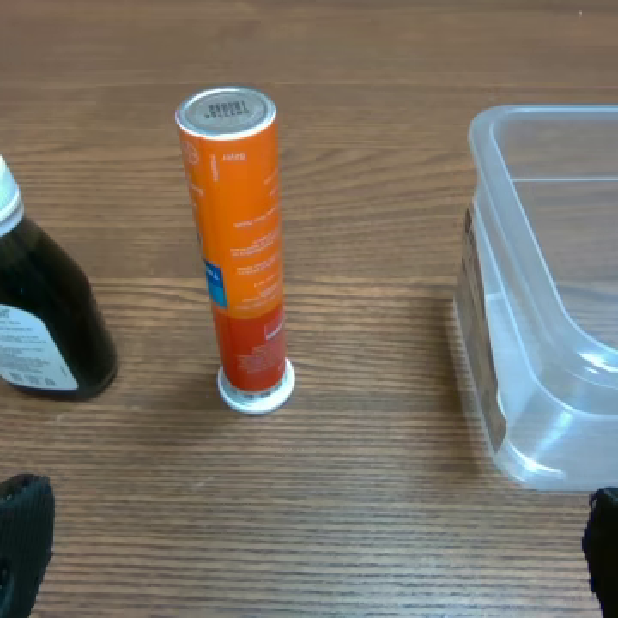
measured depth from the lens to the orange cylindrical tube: 15 centimeters
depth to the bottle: 20 centimeters
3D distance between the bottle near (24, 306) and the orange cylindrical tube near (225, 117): 11 centimeters
